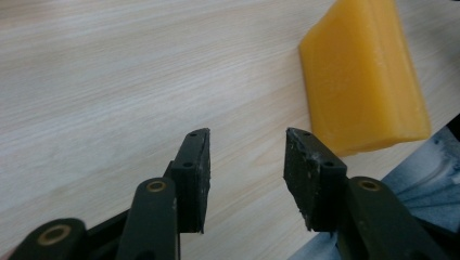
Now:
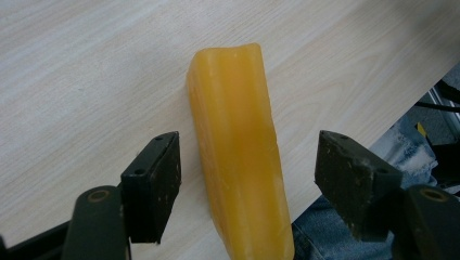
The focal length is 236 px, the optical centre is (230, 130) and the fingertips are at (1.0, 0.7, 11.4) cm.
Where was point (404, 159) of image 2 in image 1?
[454, 173]
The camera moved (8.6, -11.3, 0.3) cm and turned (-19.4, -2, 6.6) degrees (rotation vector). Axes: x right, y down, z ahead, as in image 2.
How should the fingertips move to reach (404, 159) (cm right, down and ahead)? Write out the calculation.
Same point in image 1: (454, 173)
Lens distortion: small
Without the rotation = (454, 173) rotated by (19.4, 2, -6.6) degrees = (473, 65)
Disparity in y = 65 - 159 = -94 px
Pixels from centre = 65 - 130 = -65 px
Depth = (focal length * move down - pixels from centre * move ahead) / disparity = (236 * (-11.3) - (-65) * 0.3) / (-94) = (-2666.8 - (-19.5)) / (-94) = -2647.3 / (-94) = 28.2 cm
Right of the camera ~ 21.0 cm
Down from the camera ~ 3.6 cm
Offset = (right, down, depth) - fingertips = (21.0, 3.6, 28.2) - (1.0, 0.7, 11.4) = (20.0, 2.9, 16.8) cm
If I closed now, would that point be between the fingertips? no
